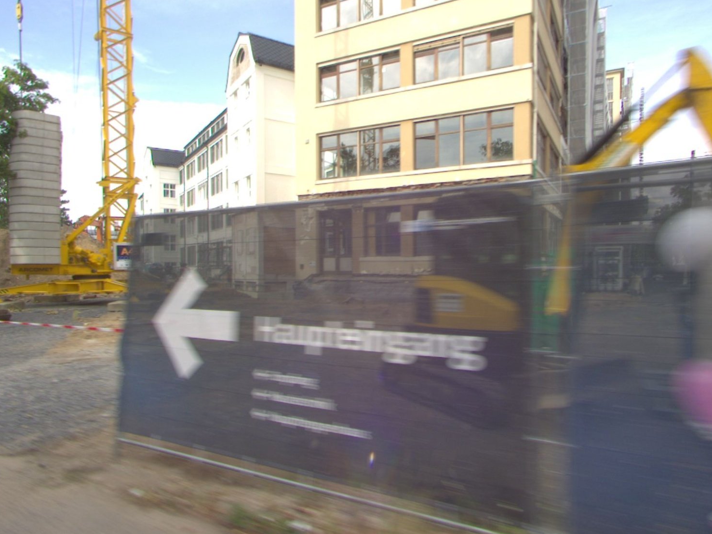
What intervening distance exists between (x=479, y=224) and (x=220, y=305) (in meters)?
2.00

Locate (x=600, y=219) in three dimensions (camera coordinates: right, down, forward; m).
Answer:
(1.19, -0.23, 2.24)

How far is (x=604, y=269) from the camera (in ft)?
7.33

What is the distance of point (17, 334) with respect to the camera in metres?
11.7

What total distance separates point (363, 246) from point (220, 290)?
4.15 ft

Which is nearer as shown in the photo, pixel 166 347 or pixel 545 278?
pixel 545 278

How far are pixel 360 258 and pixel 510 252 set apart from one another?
3.04ft

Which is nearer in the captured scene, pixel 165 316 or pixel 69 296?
pixel 165 316

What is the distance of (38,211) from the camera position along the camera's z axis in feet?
55.8

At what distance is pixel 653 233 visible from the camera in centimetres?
212

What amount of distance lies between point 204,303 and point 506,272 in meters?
2.26

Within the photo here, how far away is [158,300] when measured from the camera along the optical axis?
3.92m

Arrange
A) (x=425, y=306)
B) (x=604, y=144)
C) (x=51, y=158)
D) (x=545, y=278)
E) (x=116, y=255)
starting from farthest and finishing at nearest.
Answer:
(x=116, y=255)
(x=51, y=158)
(x=604, y=144)
(x=425, y=306)
(x=545, y=278)

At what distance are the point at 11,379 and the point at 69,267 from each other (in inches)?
478

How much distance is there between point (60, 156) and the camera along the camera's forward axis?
17313mm

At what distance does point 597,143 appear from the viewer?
4.82 metres

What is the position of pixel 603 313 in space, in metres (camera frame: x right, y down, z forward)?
(1.20, 0.21, 2.21)

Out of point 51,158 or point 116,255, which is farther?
point 116,255

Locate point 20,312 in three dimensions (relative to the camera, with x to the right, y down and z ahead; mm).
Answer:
(-10644, 1391, 15709)

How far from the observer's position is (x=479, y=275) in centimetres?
256

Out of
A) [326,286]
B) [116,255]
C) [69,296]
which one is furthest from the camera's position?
[69,296]

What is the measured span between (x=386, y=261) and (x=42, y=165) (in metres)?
18.2

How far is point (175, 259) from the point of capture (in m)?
3.86
